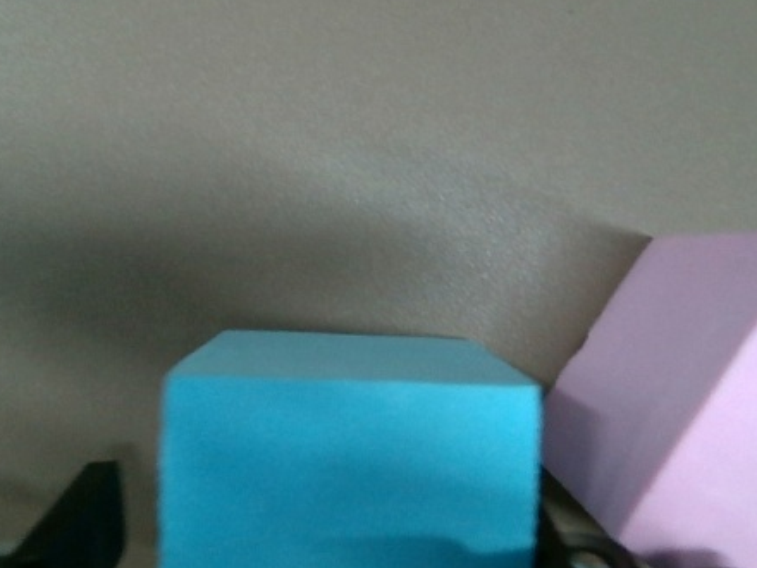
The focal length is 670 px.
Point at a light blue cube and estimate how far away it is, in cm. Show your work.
Position in the image: (348, 487)
Edge pixels: (158, 485), (538, 491)
Apparent size = sqrt((538 - 158)**2 + (491 - 485)**2) = 380 px
Physical size ~ 6.0 cm
Depth = focal length * physical size / apparent size = 670 * 6.0 / 380 = 10.6 cm
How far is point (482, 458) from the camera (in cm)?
10.5
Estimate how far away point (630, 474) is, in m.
0.117
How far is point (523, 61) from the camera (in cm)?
16.8
